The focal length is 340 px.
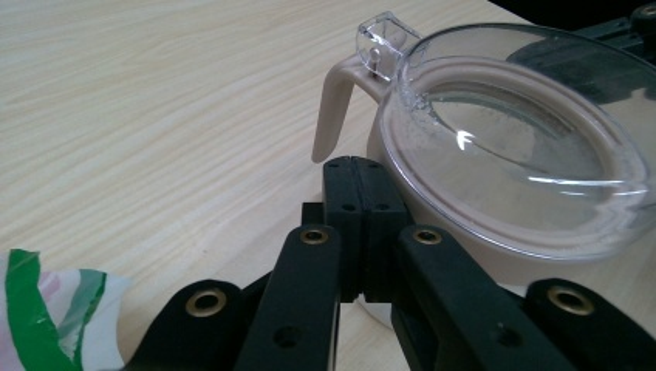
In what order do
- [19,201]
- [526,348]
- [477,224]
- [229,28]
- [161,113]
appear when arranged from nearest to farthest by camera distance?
[526,348]
[477,224]
[19,201]
[161,113]
[229,28]

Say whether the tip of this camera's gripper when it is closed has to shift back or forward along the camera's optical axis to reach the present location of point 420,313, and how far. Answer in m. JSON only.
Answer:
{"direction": "back", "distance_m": 0.042}

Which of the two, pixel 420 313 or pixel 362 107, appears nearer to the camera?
pixel 420 313

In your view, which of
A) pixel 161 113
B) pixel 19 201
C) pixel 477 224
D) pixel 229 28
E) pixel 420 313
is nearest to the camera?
pixel 420 313

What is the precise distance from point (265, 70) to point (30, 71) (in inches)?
6.37

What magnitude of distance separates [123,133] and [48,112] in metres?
0.053

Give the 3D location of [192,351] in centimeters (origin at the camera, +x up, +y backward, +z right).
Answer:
(-2.5, -5.0, -2.0)

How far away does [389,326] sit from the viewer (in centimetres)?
15.3

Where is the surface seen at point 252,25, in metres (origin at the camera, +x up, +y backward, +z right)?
(0.139, -0.291, -0.065)

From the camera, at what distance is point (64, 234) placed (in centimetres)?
16.6

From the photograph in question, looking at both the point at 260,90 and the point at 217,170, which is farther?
the point at 260,90

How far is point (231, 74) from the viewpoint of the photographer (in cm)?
24.9

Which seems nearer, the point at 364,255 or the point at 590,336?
the point at 590,336

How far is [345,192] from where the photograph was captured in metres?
0.093

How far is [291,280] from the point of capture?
2.43 inches

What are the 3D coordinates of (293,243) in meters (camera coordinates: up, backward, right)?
(-0.013, -0.073, -0.008)

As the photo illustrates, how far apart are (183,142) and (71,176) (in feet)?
0.202

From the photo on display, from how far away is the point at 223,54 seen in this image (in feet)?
0.861

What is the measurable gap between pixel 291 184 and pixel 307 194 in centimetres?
1.1

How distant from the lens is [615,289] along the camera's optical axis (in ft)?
0.574

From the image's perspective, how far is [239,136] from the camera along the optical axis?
214 mm

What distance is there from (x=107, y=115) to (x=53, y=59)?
79 millimetres

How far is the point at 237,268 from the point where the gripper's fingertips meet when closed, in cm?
8.5

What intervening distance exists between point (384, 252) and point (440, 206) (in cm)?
2.4

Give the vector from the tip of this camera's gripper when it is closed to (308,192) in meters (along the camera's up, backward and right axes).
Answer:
(-0.002, -0.083, -0.021)

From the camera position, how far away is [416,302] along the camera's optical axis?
0.069 meters

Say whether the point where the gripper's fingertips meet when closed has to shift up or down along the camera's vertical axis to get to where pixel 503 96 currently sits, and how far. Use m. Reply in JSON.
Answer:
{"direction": "up", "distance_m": 0.033}
